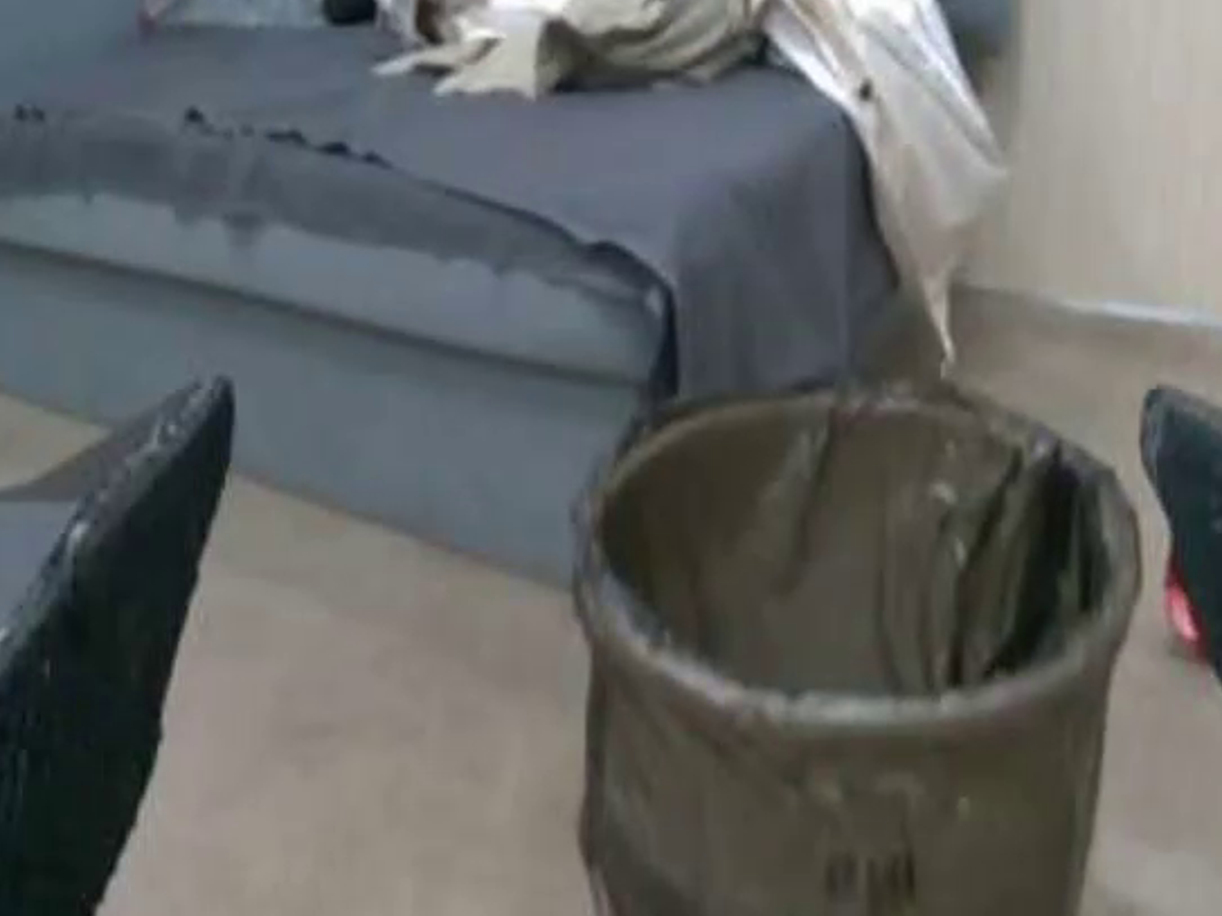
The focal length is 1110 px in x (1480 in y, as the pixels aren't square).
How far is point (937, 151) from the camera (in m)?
1.11
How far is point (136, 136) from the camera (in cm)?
113.7
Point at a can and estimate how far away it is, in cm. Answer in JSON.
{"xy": [851, 746], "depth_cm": 39.6}
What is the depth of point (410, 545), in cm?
106.3
